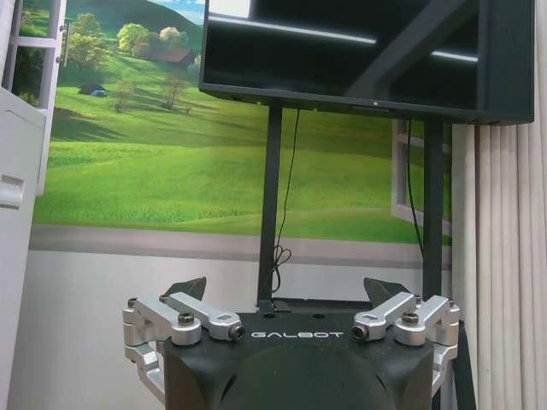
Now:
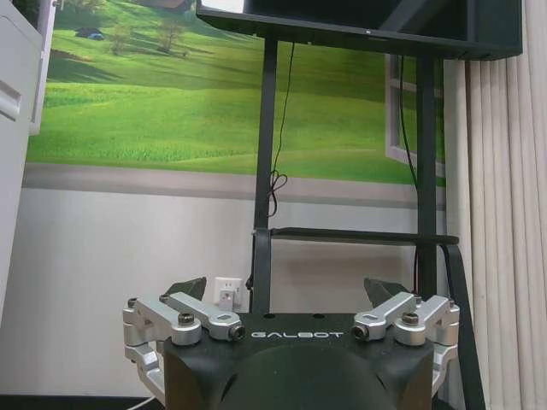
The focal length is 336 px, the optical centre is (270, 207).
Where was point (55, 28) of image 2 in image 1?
[59, 85]
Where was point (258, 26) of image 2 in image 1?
[262, 98]
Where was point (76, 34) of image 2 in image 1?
[79, 91]
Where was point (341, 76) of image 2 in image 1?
[347, 132]
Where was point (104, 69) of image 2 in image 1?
[107, 127]
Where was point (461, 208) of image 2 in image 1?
[467, 276]
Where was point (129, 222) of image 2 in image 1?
[133, 284]
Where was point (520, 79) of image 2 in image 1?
[531, 141]
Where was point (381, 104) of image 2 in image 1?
[388, 161]
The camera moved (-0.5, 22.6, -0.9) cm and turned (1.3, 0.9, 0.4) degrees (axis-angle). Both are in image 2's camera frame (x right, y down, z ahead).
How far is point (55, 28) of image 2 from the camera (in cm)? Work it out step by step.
Match in image 1: (59, 85)
Lens distortion: small
Without the rotation = (59, 85) rotated by (-1.3, -0.9, -0.4) degrees = (52, 94)
Parallax in y = 94 - 28 = 66 px
Pixels from centre = 94 - 207 = -113 px
Depth = (focal length · move down - pixels from centre · move ahead) / parallax = (336 · 22.6 - (-113) · (-0.9)) / 66 = (7593.6 - 101.7) / 66 = 7491.9 / 66 = 113.5 cm
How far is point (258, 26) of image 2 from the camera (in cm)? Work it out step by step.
Match in image 1: (262, 98)
Lens distortion: small
Without the rotation = (262, 98) rotated by (-1.3, -0.9, -0.4) degrees = (256, 106)
Parallax in y = 106 - 26 = 80 px
Pixels from centre = 106 - 207 = -101 px
Depth = (focal length · move down - pixels from centre · move ahead) / parallax = (336 · 22.6 - (-101) · (-0.9)) / 80 = (7593.6 - 90.9) / 80 = 7502.7 / 80 = 93.8 cm
